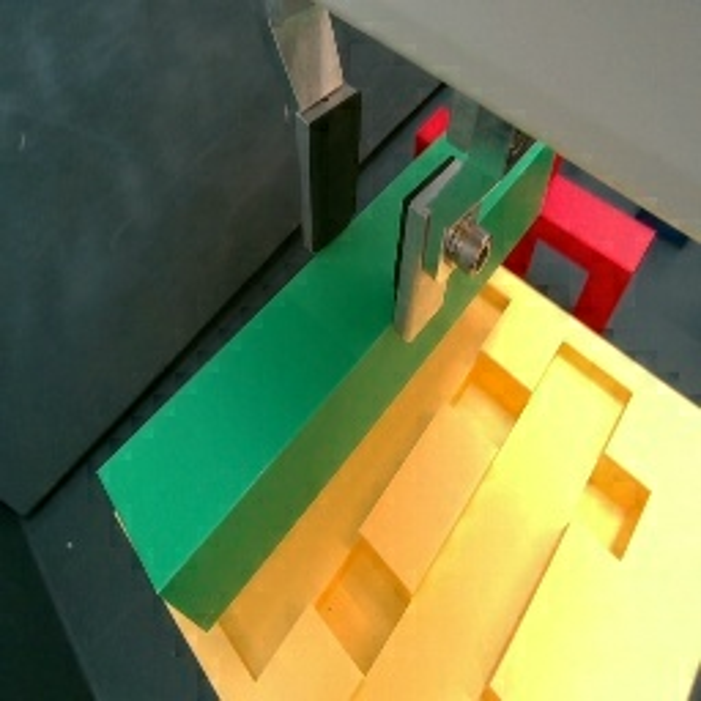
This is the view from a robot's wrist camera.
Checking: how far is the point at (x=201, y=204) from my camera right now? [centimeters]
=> 31.9 centimetres
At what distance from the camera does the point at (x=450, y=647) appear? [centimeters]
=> 19.0 centimetres
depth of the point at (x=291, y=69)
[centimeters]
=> 11.7 centimetres
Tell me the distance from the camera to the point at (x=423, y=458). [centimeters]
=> 21.8 centimetres
